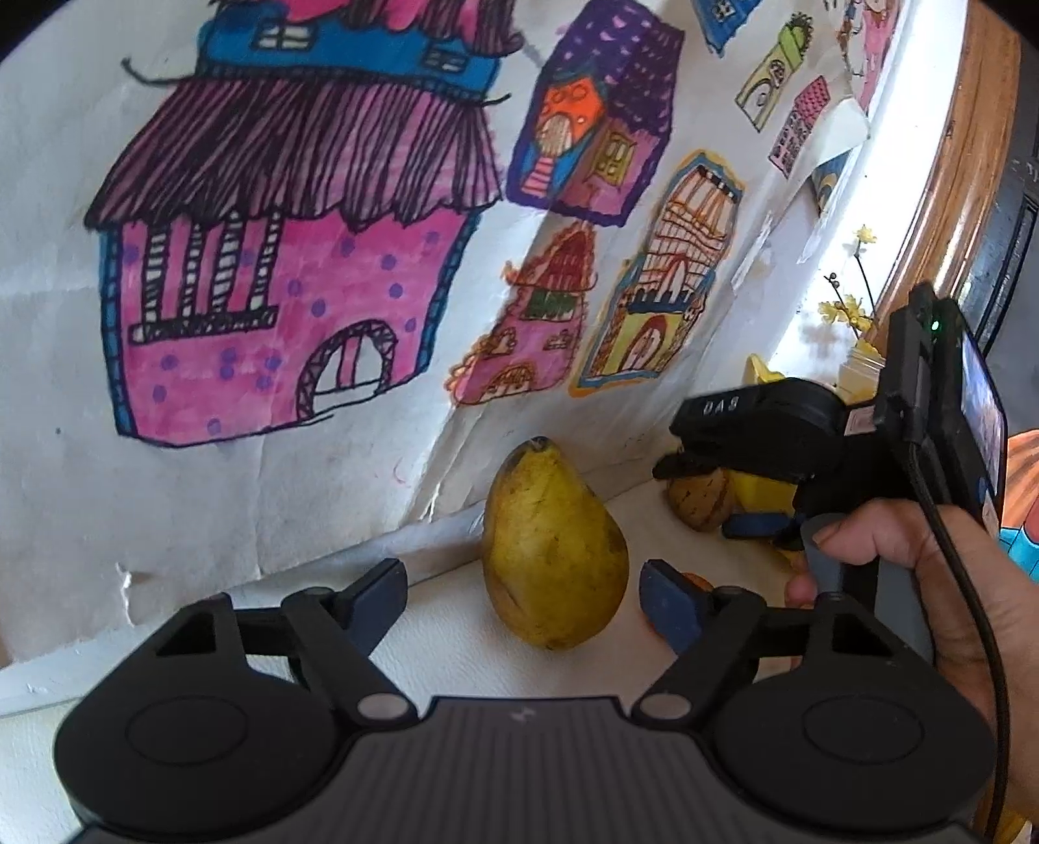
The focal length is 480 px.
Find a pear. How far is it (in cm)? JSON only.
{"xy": [553, 546], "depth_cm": 14.8}
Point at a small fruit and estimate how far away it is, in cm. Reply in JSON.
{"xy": [705, 499], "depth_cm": 28.0}
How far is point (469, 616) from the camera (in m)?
0.168
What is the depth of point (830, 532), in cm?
18.6
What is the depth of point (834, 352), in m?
0.362
